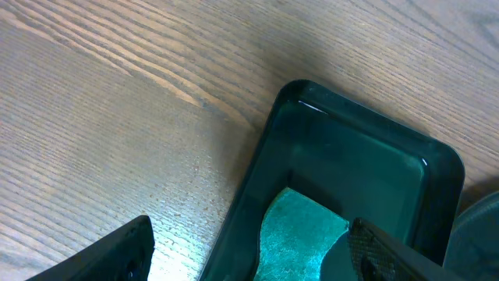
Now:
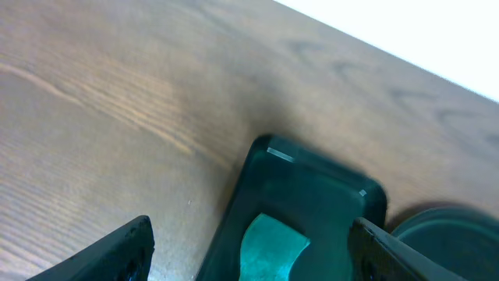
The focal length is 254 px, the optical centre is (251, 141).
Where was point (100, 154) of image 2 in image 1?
[81, 107]
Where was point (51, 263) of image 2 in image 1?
[34, 240]
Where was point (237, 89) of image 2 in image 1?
[258, 17]
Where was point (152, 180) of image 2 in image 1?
[148, 141]
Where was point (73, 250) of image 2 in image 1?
[58, 226]
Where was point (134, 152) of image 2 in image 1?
[124, 104]
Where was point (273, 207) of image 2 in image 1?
[303, 176]
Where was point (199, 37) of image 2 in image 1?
out of view
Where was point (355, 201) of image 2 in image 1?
[414, 172]
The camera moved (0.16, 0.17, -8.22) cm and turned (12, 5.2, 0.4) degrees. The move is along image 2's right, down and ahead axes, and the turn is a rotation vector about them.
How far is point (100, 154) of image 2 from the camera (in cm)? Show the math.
In image 1: (81, 107)
Lens distortion: small
With the camera's turn undone = (81, 107) rotated by (-12, -5.2, -0.4) degrees = (46, 161)
Disparity in x = 46 − 100 = -54 px
Pixels from centre = 46 − 251 = -205 px
Depth = (focal length × move right − pixels from centre × move ahead) ÷ disparity = (254 × 0.16 − (-205) × (-8.22)) ÷ (-54) = (40.64 − 1685.1) ÷ (-54) = -1644.46 ÷ (-54) = 30.5 cm
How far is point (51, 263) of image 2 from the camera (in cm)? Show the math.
In image 1: (34, 240)
Lens distortion: small
With the camera's turn undone = (34, 240) rotated by (-12, -5.2, -0.4) degrees = (-40, 324)
Disparity in x = -40 − 51 = -91 px
Pixels from centre = -40 − 251 = -291 px
Depth = (focal length × move right − pixels from centre × move ahead) ÷ disparity = (254 × 0.16 − (-291) × (-8.22)) ÷ (-91) = (40.64 − 2392.02) ÷ (-91) = -2351.38 ÷ (-91) = 25.8 cm
